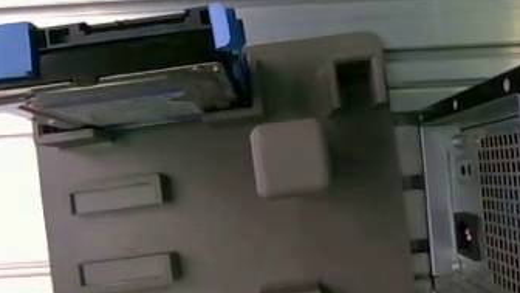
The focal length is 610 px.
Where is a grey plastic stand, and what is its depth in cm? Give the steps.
Location: (231, 255)
Edges: (50, 247), (401, 203)
Size in pixels = sqrt((401 - 50)^2 + (247 - 203)^2) = 354 px
True size ≈ 21.4 cm
Distance from the camera = focal length * true size / size in pixels = 610 * 21.4 / 354 = 36.9 cm
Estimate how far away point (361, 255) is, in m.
0.373
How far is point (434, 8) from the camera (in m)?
0.386
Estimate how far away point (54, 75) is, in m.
0.227
